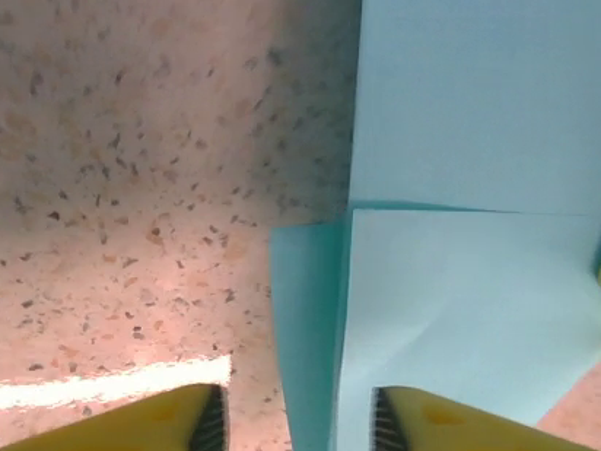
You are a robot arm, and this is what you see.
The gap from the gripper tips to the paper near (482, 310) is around 2.4 in.
